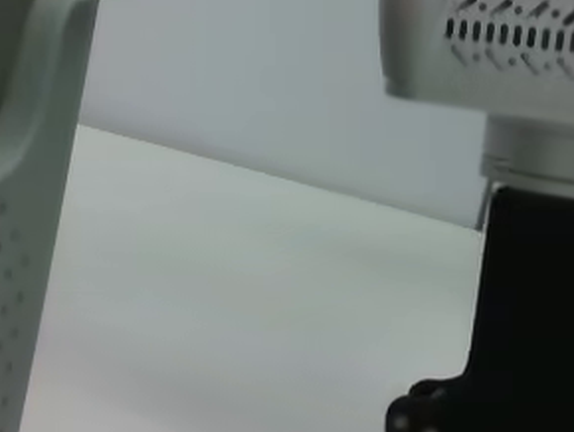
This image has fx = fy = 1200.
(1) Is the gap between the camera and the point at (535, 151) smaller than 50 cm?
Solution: yes
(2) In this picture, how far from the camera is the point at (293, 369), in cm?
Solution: 56.3 cm
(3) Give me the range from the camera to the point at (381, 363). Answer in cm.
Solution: 59.1 cm
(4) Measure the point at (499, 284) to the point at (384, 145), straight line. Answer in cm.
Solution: 53.6 cm
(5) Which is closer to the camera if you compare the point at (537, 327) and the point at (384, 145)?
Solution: the point at (537, 327)
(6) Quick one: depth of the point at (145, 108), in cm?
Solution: 89.6 cm
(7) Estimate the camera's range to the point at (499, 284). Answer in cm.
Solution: 32.5 cm
